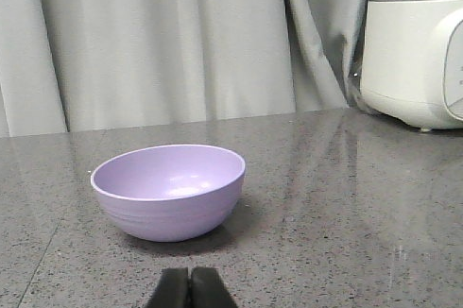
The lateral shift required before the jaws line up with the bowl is 52 millimeters left.
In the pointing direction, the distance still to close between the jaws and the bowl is 315 millimeters.
